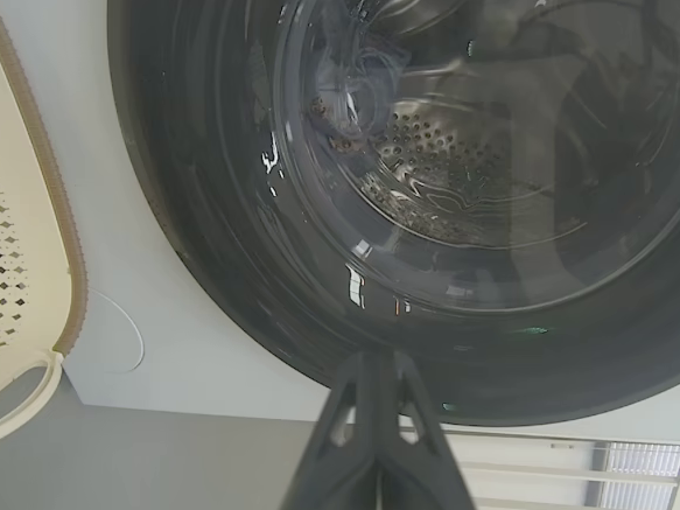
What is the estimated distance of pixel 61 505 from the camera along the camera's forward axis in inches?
24.98

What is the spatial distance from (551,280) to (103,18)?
363 mm

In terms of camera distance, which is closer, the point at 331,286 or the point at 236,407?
the point at 331,286

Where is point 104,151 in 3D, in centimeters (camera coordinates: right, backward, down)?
(-17.9, -46.1, -7.9)

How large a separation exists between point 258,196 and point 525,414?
25.2 cm

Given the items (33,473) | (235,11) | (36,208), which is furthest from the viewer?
(33,473)

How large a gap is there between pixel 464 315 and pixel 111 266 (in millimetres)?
309

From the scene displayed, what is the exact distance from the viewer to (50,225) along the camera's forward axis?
0.468 m

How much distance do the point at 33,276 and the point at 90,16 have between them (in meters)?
0.204

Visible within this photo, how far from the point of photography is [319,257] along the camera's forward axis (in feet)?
1.427

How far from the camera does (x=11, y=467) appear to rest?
576 mm

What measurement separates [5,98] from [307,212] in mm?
231

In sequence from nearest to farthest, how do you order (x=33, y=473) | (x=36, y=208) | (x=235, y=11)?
(x=235, y=11)
(x=36, y=208)
(x=33, y=473)

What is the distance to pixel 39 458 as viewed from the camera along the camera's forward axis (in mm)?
609

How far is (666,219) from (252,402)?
400 mm

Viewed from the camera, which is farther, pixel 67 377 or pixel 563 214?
pixel 67 377

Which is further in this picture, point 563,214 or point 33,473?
point 33,473

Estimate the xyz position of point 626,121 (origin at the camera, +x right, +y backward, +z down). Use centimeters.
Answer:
(19.0, -36.5, -8.8)

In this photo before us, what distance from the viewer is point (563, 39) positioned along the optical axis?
359mm

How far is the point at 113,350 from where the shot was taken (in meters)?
0.578

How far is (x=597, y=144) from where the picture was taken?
1.241ft

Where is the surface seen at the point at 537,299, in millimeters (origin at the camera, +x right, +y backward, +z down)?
(147, -415, 33)

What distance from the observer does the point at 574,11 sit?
34.7 centimetres
